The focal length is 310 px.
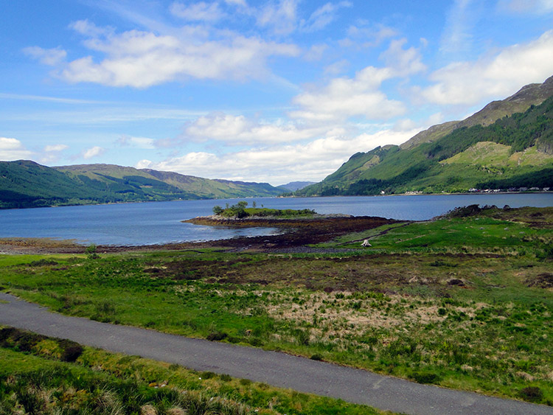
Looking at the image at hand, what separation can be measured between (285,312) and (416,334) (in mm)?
10480

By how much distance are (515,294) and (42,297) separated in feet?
149

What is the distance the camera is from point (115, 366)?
1608 cm

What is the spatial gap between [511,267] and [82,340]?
48115 millimetres

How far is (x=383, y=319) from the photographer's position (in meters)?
24.9

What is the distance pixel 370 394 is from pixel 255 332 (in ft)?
31.1

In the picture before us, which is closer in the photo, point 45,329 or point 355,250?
point 45,329

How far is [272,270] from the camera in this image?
4803 cm

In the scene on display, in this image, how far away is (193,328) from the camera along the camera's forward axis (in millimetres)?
22172

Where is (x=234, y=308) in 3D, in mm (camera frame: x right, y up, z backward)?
(-3761, -9119, -28266)

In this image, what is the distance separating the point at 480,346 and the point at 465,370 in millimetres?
4384

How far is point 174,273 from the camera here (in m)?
47.1

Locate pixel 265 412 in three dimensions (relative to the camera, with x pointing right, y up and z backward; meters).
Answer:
(-0.42, -8.12, -12.40)

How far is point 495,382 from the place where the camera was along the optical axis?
15008 millimetres

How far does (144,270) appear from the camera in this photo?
48188mm

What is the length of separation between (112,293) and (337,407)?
28.9 metres

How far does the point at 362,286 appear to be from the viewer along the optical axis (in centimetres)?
3653

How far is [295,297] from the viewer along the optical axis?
32.0 metres

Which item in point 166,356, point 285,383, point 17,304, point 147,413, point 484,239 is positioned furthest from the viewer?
point 484,239

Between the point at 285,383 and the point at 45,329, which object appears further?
the point at 45,329

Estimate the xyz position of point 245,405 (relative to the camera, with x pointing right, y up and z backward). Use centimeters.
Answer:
(-124, -798, -1264)

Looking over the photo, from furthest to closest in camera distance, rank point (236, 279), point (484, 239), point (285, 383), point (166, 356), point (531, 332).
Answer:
point (484, 239), point (236, 279), point (531, 332), point (166, 356), point (285, 383)

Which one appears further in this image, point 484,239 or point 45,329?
point 484,239
